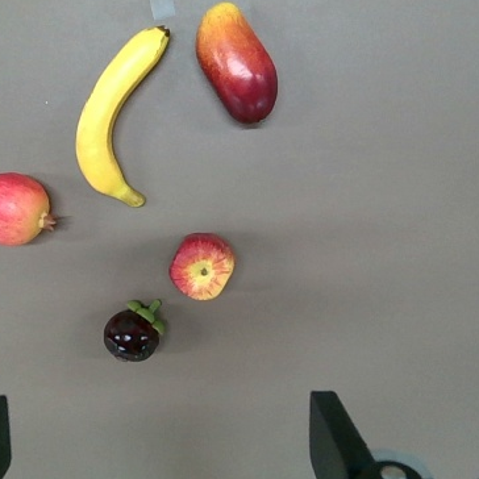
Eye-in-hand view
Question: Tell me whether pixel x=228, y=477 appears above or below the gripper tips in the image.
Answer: In the image, pixel x=228, y=477 is below the gripper tips.

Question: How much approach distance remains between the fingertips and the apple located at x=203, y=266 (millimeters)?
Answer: The apple located at x=203, y=266 is 359 millimetres ahead.

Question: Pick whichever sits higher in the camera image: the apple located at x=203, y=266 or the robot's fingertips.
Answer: In the camera image, the apple located at x=203, y=266 appears higher than the robot's fingertips.

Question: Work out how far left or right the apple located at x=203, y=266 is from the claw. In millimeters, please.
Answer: That's 18 millimetres to the right.

